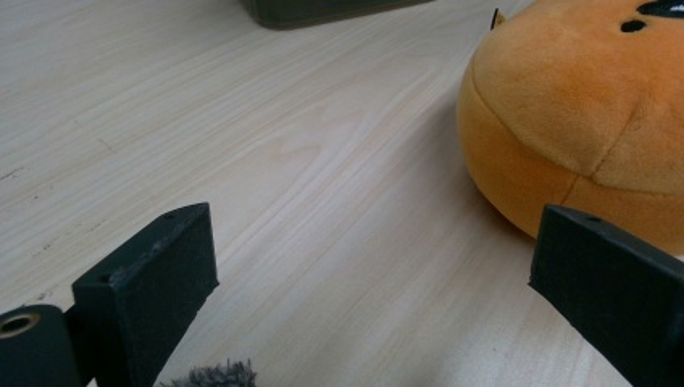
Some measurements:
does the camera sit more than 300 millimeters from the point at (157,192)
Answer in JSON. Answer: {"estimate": false}
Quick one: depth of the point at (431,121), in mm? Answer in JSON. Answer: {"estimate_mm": 219}
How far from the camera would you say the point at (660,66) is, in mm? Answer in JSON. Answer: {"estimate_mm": 110}
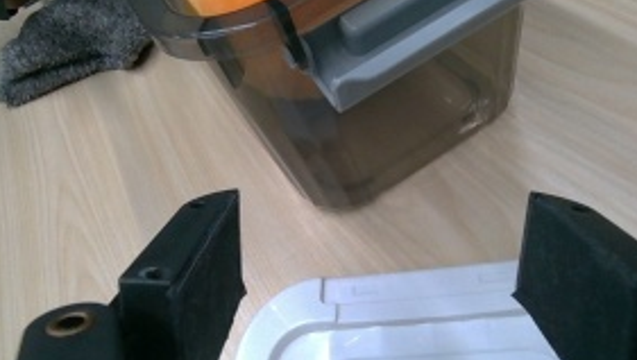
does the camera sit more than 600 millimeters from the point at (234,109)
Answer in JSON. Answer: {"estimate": false}
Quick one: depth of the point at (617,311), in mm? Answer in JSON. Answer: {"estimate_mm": 69}
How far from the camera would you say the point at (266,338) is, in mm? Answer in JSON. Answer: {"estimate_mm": 208}
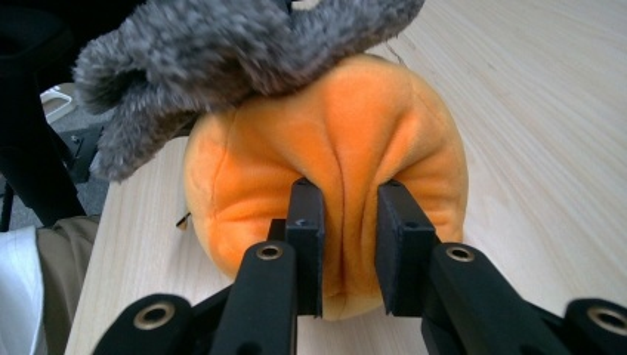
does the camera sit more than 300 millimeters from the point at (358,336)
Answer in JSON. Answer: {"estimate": false}
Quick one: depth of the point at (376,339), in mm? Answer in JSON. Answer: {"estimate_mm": 155}
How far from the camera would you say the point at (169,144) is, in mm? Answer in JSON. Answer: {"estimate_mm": 253}
